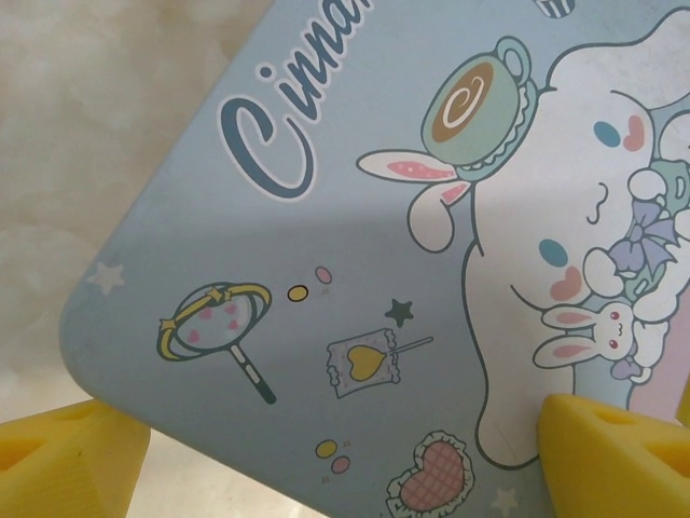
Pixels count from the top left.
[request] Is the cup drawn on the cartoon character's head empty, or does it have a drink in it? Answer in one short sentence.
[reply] The drawn cup has a brown drink in it.
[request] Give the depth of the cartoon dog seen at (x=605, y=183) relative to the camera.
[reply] Close to 9.7 cm.
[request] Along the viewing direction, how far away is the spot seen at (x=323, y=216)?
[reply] 8.3 cm or so.
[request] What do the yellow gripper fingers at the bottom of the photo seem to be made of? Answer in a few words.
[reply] Yellow plastic
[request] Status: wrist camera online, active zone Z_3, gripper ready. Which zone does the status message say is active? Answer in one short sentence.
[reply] The active zone is Z_3.
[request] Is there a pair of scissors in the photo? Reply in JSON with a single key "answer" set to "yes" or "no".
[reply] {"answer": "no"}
